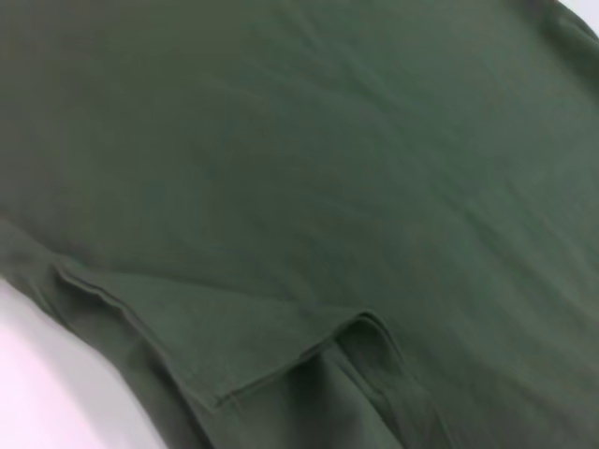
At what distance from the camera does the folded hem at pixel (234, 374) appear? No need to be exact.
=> Estimated at 9 in.
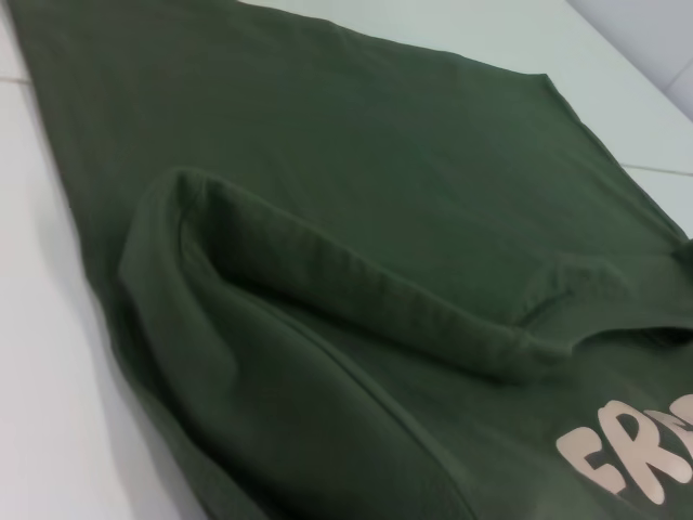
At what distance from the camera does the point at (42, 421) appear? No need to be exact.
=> Estimated at 8 in.
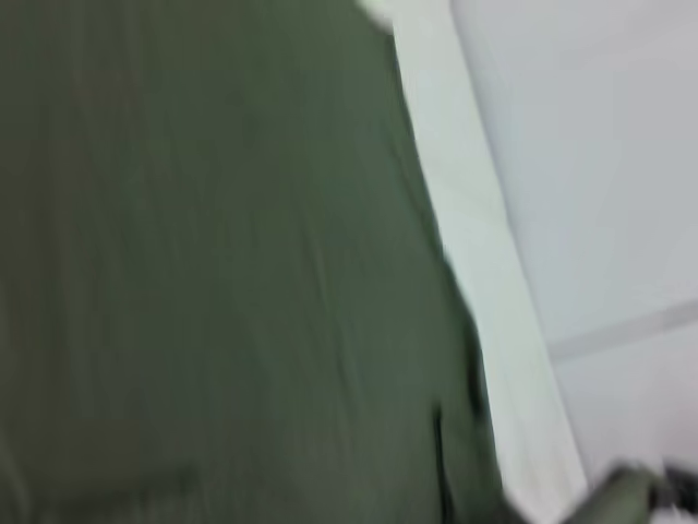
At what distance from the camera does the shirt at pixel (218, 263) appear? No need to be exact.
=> Estimated at 13 in.
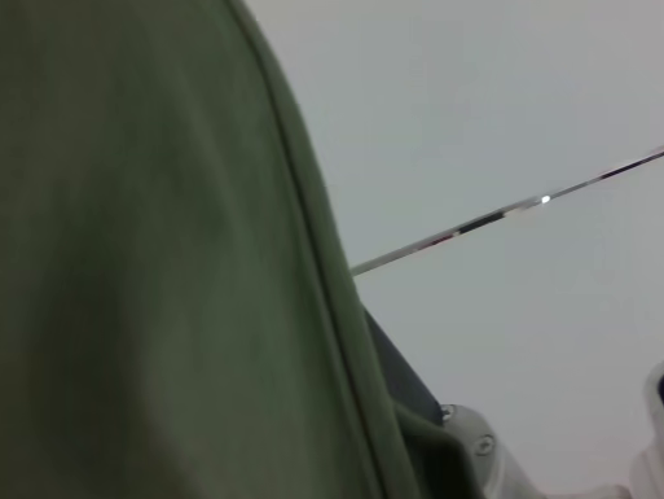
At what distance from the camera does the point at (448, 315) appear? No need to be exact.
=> Estimated at 25 in.
